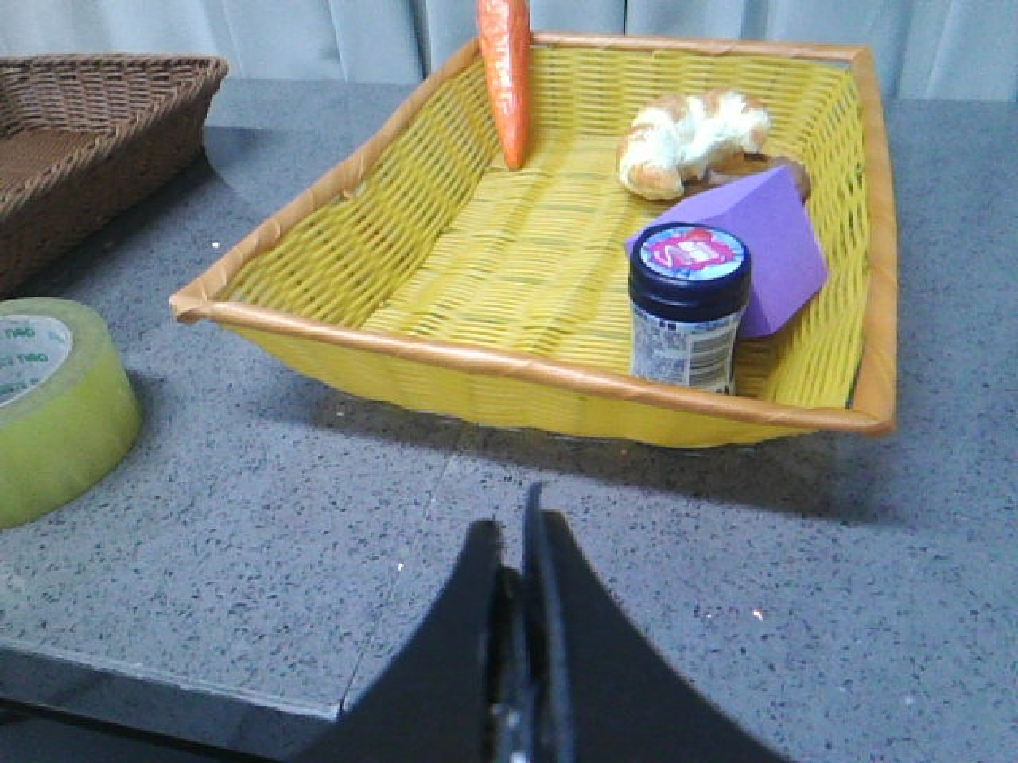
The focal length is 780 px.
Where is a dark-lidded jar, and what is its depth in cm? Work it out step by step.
Pixel: (687, 312)
Edge pixels: (629, 295), (742, 314)
Span in pixels = sqrt((742 - 629)^2 + (314 - 295)^2) = 115 px
Physical span: about 4.5 cm
Depth = focal length * physical span / span in pixels = 780 * 4.5 / 115 = 30.5 cm
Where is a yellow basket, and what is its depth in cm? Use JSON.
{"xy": [524, 356], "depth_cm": 29.8}
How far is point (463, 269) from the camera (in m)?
0.467
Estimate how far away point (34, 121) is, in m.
0.686
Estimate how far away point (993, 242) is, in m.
0.481
